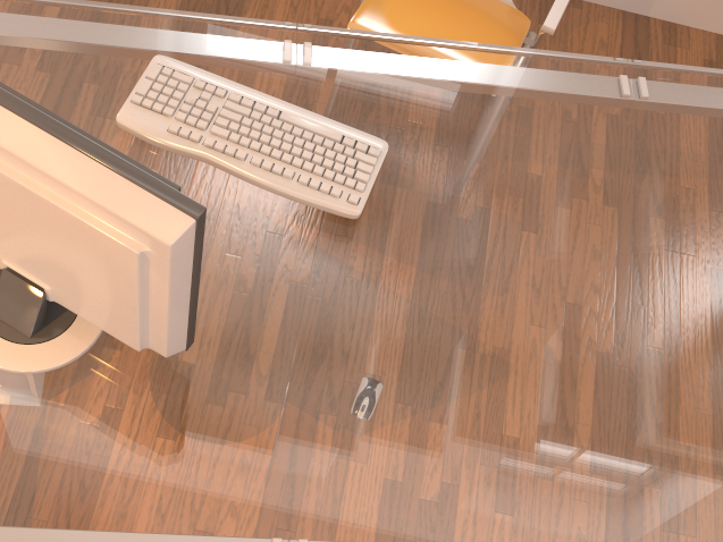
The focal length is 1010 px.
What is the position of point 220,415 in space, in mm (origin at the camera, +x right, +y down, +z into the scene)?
(-219, 225, 1548)

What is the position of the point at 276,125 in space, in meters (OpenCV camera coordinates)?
(-0.15, -0.26, 1.82)

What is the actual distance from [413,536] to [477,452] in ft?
0.58

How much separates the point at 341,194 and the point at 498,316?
347 millimetres

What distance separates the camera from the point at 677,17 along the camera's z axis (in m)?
3.29

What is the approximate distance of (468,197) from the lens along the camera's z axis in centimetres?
185

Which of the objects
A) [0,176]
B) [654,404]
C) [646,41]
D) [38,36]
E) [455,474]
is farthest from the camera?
[646,41]

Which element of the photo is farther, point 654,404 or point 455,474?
point 654,404

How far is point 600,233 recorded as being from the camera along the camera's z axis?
6.13ft

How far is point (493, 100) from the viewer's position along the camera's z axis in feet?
6.51

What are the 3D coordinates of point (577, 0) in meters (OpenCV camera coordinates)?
(0.68, -0.86, 3.28)

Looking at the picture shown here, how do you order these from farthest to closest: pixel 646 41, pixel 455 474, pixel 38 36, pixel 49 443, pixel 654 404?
pixel 646 41
pixel 38 36
pixel 654 404
pixel 455 474
pixel 49 443

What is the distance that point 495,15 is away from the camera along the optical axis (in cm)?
253

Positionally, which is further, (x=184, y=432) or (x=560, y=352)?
(x=560, y=352)

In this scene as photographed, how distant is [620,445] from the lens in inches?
65.1

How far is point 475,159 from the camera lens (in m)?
1.90

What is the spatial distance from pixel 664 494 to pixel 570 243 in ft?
1.56

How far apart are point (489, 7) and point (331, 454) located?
1412mm

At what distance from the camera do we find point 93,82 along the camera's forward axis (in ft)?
6.00

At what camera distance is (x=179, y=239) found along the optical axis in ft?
4.08

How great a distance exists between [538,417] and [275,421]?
0.43 m

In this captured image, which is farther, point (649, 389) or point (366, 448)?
point (649, 389)

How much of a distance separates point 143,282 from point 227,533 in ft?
1.31
